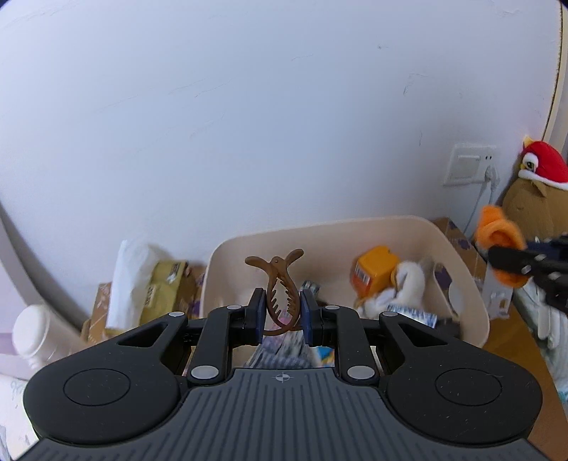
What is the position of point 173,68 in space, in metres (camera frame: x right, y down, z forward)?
(-0.129, -0.193, 0.232)

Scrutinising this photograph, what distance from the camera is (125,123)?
25.0 cm

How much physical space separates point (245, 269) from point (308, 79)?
0.859ft

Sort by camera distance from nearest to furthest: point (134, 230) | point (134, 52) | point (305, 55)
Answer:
point (134, 52)
point (305, 55)
point (134, 230)

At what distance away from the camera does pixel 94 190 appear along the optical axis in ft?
0.913

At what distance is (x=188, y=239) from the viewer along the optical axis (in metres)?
0.373

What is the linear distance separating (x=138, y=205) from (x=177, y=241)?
8.3 cm

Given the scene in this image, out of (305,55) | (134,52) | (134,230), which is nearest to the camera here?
(134,52)

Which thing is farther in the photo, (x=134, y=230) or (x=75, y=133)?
(x=134, y=230)

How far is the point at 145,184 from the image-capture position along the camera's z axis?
304 mm

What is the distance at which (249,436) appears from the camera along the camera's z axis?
41 mm

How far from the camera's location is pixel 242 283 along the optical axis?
0.360 m

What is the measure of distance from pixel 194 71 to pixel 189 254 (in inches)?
10.42

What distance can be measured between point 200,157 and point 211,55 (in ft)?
0.433

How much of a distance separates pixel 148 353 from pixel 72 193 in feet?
1.093

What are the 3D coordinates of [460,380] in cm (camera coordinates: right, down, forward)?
(4.5, 3.7, 5.0)

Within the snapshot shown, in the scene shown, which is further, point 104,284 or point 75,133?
point 104,284

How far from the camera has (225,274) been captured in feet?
1.128

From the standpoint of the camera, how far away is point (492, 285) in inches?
10.68

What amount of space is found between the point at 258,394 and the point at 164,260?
0.373m

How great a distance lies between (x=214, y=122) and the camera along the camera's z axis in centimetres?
29.1

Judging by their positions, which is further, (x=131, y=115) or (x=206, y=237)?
(x=206, y=237)

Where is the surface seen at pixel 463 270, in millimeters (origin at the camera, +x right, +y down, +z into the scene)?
(201, 37, 250)
